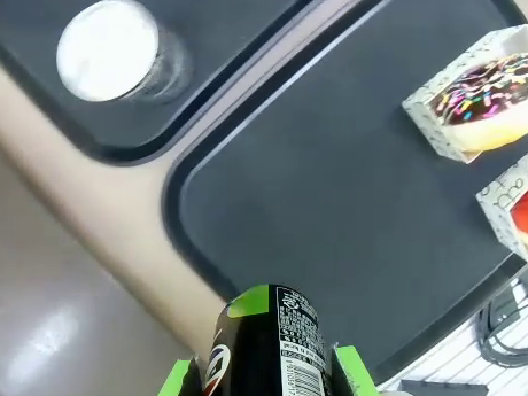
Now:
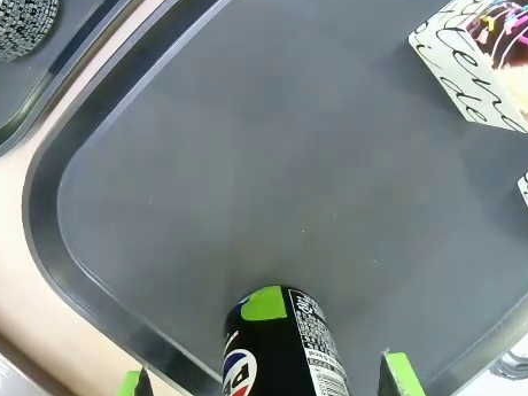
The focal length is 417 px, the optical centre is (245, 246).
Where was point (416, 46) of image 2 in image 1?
[406, 108]
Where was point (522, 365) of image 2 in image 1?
[513, 355]
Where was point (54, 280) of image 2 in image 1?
[175, 247]
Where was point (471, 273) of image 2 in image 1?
[444, 255]
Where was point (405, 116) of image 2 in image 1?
[398, 152]
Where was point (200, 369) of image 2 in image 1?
hidden
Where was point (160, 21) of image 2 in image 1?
[253, 90]
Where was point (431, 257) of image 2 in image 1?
[416, 242]
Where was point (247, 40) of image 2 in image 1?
[305, 105]
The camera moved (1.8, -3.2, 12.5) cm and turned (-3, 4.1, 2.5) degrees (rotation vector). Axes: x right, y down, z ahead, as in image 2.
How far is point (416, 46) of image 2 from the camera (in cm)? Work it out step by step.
Same point in image 1: (406, 108)
Lens distortion: too large to triangulate
Estimated depth ≈ 16.6 cm
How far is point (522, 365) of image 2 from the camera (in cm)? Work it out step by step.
Same point in image 1: (513, 355)
Lens distortion: too large to triangulate
Estimated depth ≈ 42.6 cm
